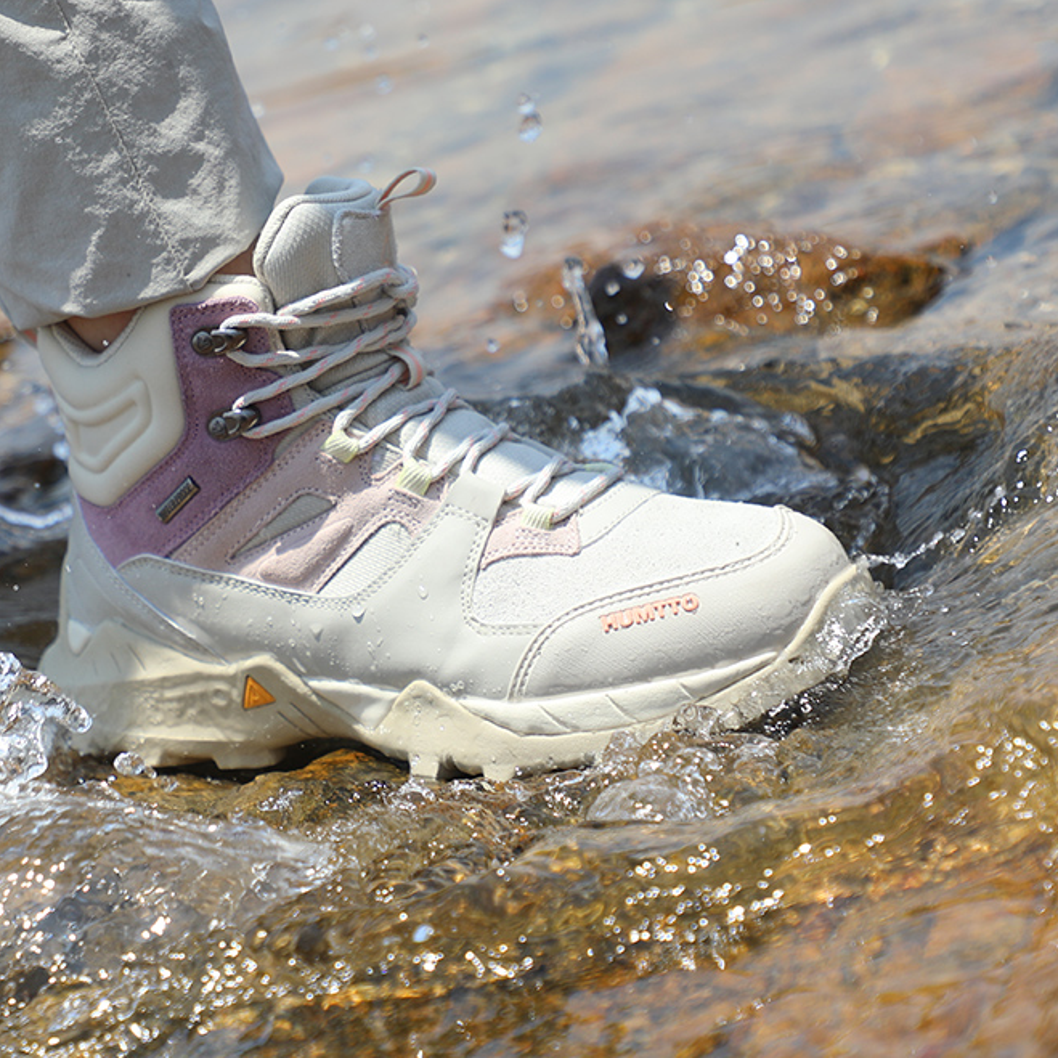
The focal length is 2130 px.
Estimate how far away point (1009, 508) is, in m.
0.739
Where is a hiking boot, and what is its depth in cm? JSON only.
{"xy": [386, 538], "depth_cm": 72.9}
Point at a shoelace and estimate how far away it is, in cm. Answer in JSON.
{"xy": [381, 384], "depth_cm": 74.0}
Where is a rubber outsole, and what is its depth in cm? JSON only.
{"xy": [413, 715], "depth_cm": 72.2}
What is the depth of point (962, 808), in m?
0.594
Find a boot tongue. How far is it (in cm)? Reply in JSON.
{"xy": [341, 257], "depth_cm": 72.6}
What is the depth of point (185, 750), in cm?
76.0
